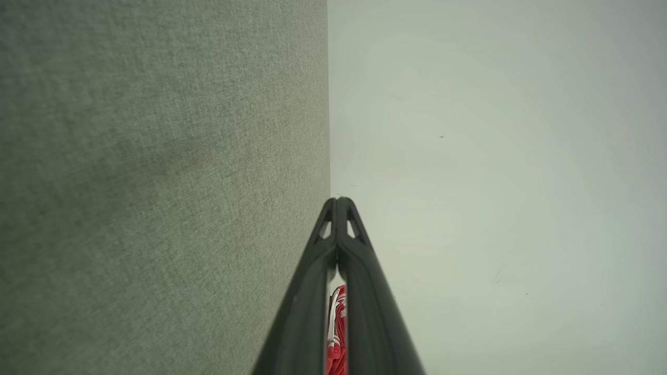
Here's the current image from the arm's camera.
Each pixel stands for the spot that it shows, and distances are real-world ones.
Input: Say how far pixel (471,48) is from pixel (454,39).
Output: around 3.1 centimeters
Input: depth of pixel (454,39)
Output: around 39.2 centimeters
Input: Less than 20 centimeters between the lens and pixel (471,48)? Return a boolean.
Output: false
